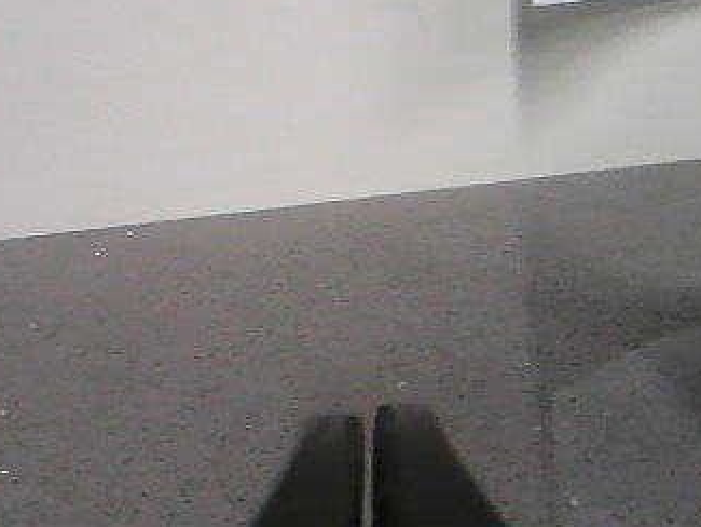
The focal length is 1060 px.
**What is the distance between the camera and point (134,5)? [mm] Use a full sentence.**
The range from the camera to point (134,5) is 632 millimetres.

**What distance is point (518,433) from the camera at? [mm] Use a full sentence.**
In camera coordinates, point (518,433) has a depth of 384 millimetres.

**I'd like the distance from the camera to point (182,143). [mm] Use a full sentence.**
Measured from the camera, point (182,143) is 664 millimetres away.

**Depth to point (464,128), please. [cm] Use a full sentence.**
The camera is separated from point (464,128) by 68.1 centimetres.

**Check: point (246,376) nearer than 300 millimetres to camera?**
no

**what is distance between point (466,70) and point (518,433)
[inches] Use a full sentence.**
Measured in 3D, the distance from point (466,70) to point (518,433) is 13.3 inches.

